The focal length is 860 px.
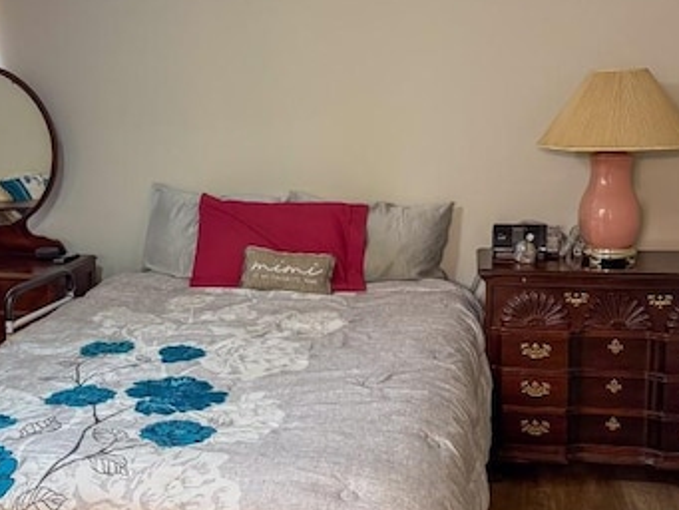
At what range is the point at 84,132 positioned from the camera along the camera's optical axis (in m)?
3.69

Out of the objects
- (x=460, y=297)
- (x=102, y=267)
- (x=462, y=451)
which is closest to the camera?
(x=462, y=451)

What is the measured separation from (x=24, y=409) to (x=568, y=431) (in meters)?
1.88

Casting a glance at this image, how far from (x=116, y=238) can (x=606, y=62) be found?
2.13 m

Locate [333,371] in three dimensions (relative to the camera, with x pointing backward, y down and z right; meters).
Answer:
(-2.38, 0.32, -0.02)

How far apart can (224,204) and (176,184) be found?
1.23ft

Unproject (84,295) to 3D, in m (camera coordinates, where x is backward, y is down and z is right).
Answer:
(-3.39, 0.16, -1.02)

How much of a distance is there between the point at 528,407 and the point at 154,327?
4.35 feet

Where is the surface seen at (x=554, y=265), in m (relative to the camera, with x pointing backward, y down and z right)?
(-3.11, 0.04, 0.75)

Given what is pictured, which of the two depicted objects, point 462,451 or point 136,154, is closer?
point 462,451

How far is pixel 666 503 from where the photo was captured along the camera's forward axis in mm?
3002

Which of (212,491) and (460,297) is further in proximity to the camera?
(460,297)

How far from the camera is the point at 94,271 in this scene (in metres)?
3.70

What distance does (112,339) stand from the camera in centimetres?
268

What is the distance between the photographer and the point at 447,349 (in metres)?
2.60

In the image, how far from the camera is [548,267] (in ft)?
10.1

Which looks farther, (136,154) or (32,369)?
(136,154)

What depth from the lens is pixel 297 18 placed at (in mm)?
3438

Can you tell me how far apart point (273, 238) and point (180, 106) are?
0.76 metres

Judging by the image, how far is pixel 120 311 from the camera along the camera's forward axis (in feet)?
9.79

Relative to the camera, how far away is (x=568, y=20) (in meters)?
3.28

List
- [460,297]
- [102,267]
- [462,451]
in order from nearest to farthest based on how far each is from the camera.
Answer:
[462,451] < [460,297] < [102,267]

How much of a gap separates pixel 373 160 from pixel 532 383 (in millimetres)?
1067
